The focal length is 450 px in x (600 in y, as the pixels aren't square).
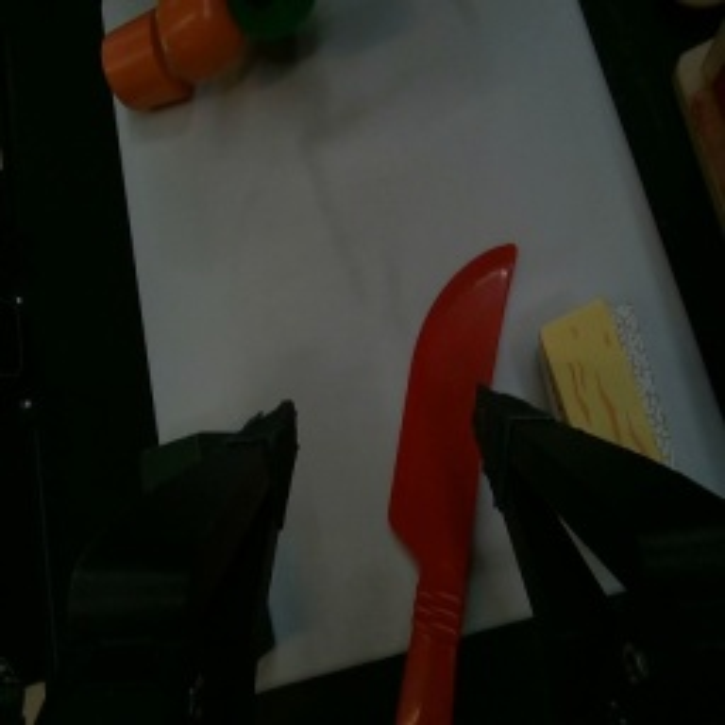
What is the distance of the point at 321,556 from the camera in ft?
0.76

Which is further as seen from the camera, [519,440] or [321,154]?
[321,154]

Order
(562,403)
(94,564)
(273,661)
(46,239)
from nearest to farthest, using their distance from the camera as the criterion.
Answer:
(94,564), (562,403), (273,661), (46,239)

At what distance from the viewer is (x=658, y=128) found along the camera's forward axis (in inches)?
7.73

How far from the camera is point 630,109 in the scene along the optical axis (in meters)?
0.20

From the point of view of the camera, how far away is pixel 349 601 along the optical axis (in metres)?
0.22

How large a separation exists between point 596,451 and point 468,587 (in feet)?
0.41

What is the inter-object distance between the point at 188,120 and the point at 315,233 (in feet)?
0.37

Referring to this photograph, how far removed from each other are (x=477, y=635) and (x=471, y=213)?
150 millimetres

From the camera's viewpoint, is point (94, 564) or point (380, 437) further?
point (380, 437)

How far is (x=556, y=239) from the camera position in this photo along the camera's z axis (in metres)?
0.21

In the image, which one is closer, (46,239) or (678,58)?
(678,58)

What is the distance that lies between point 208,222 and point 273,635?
18.3 centimetres

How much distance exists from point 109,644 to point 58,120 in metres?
0.36

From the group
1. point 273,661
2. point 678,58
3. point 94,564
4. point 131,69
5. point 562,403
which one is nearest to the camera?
point 94,564

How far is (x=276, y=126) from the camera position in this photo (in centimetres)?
26.2

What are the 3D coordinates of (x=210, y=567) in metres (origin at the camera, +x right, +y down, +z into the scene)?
(-0.027, 0.026, 0.080)

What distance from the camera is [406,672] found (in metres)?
0.20

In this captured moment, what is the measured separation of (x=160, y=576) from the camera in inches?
2.80

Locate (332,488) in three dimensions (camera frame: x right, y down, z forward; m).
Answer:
(-0.016, 0.045, 0.232)

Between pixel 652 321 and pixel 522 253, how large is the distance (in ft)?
0.20

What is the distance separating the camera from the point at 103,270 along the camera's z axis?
0.30m

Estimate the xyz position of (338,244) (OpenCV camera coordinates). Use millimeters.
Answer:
(-13, -52, 243)
